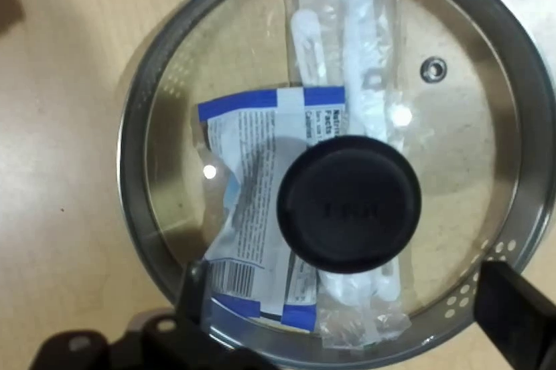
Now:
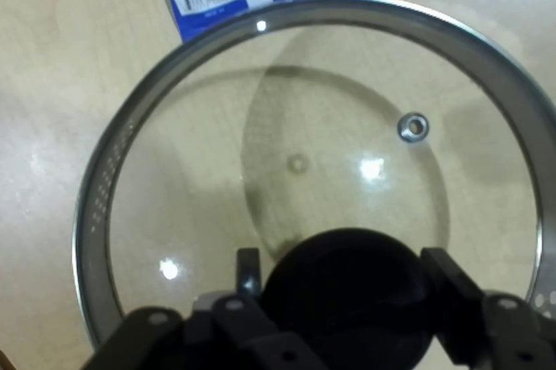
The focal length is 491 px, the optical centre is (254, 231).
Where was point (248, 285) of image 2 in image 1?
on the gripper
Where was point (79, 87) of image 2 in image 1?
hidden
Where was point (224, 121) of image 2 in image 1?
out of view
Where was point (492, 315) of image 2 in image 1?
on the gripper
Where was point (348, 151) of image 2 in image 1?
out of view
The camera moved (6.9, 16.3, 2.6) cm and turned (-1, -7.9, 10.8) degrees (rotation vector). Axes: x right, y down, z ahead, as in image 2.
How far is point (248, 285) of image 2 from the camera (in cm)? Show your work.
In image 1: it moves with the camera, so can't triangulate
Depth ~ 13.8 cm
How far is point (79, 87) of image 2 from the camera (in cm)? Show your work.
In image 1: hidden, so can't triangulate
Depth ~ 28.6 cm
